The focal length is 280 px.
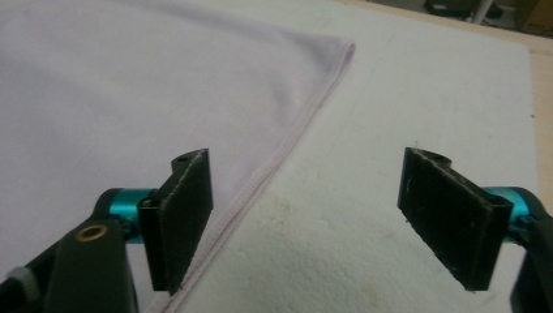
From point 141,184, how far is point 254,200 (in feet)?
0.227

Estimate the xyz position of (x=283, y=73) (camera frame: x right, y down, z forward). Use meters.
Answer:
(0.007, -0.072, 0.246)

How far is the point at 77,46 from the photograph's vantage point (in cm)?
27.6

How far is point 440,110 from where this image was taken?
0.216 metres

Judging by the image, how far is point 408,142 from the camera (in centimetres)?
19.3

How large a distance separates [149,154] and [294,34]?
7.61 inches

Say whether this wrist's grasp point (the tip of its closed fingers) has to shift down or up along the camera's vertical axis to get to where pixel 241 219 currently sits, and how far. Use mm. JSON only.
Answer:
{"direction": "down", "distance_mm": 28}

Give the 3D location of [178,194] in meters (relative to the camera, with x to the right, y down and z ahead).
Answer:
(-0.028, 0.011, 0.080)

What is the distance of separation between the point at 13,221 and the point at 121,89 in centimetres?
12.0

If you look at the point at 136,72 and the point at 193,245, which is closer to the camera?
the point at 193,245

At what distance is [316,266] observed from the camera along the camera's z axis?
13.8 centimetres

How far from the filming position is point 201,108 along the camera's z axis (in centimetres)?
21.5

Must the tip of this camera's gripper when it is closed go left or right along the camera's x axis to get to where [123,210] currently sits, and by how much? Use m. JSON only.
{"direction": "left", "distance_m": 0.049}

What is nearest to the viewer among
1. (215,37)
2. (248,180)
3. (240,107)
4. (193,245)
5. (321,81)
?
(193,245)

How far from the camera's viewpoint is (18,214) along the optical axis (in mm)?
155

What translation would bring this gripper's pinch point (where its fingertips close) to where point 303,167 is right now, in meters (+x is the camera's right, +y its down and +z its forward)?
(0.008, 0.001, 0.066)

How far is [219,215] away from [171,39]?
0.211 m

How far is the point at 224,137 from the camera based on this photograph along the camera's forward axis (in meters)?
0.195

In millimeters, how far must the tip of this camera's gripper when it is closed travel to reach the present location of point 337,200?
60

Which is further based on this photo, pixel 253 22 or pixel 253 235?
pixel 253 22

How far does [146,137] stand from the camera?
19.4 centimetres

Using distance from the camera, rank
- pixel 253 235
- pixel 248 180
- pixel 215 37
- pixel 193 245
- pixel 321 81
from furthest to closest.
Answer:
pixel 215 37 → pixel 321 81 → pixel 248 180 → pixel 253 235 → pixel 193 245

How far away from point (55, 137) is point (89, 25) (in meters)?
0.178

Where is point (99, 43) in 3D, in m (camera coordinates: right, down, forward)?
(-0.175, -0.112, 0.280)

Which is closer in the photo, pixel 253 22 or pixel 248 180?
pixel 248 180

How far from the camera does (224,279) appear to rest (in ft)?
0.440

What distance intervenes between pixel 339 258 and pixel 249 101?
0.440 feet
